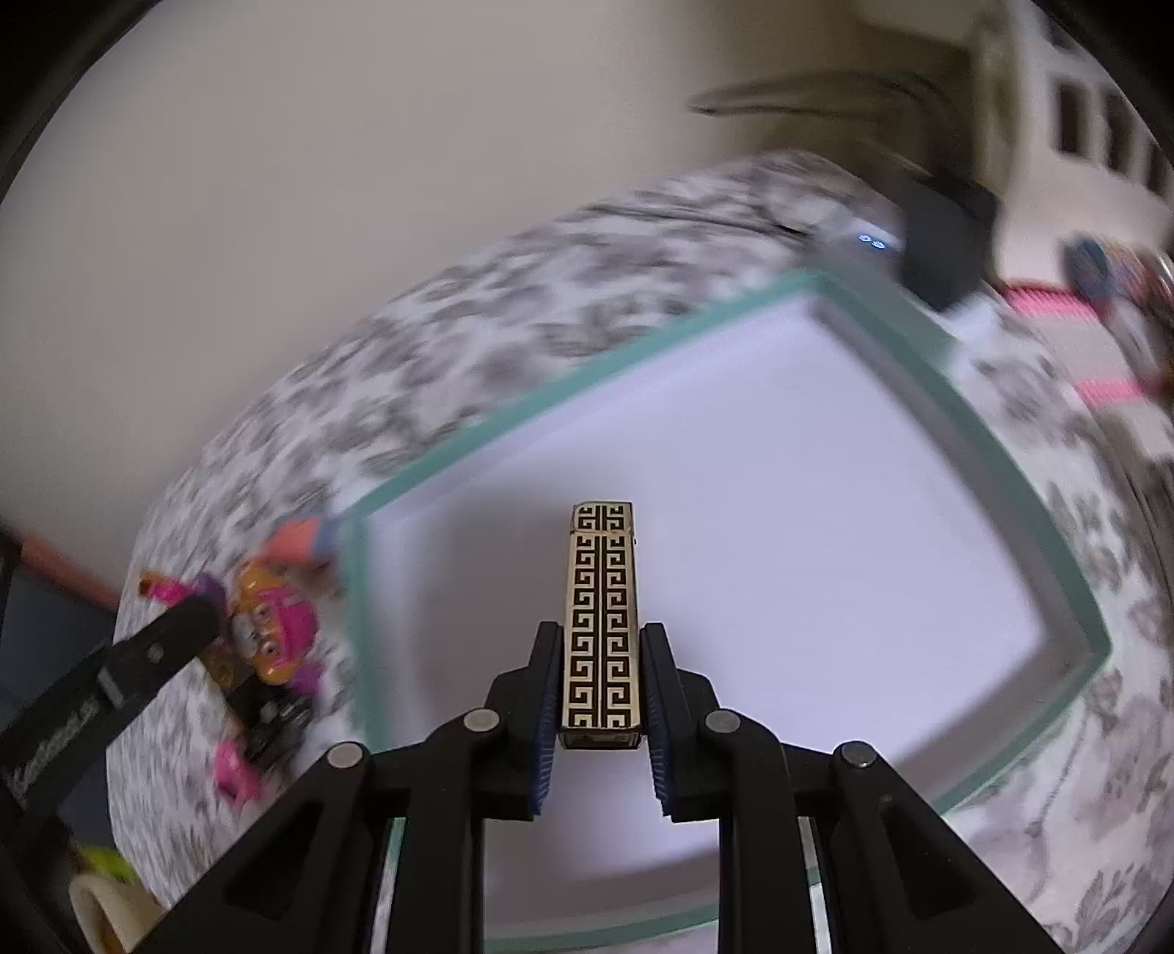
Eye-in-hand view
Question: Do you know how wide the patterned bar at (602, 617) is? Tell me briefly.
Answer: Maybe 2 centimeters.

